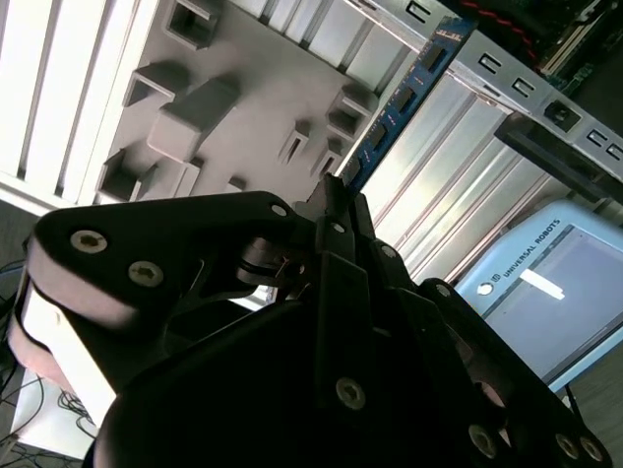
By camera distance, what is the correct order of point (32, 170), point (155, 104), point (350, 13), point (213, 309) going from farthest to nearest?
point (32, 170)
point (155, 104)
point (350, 13)
point (213, 309)

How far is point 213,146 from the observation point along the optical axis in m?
0.383

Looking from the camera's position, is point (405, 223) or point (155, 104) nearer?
point (155, 104)

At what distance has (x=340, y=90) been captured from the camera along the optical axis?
35.4 centimetres

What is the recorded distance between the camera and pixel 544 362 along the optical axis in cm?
50.7

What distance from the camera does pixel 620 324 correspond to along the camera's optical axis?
0.478 meters

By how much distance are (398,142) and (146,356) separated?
0.350 m

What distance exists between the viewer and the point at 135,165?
39.7 centimetres

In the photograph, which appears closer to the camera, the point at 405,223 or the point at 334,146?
the point at 334,146

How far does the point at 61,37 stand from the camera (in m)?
0.340

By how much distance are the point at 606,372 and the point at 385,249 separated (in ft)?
7.261

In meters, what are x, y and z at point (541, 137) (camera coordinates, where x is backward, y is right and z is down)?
(-0.227, 0.135, -0.057)

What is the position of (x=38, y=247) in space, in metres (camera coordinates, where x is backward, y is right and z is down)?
(-0.070, -0.050, 0.003)

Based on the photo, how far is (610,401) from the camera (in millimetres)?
1883

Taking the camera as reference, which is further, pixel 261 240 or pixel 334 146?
pixel 334 146

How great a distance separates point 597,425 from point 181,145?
254.9 cm

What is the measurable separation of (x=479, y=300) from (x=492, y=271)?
0.040 meters

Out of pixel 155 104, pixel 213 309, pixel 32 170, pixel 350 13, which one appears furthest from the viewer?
pixel 32 170

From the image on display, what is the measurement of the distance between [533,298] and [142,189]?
0.444 meters

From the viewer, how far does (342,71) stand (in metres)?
0.350

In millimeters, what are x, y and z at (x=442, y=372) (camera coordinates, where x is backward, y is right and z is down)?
(-79, 27, 28)

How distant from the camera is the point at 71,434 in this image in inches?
72.34

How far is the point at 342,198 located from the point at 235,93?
10.03 inches
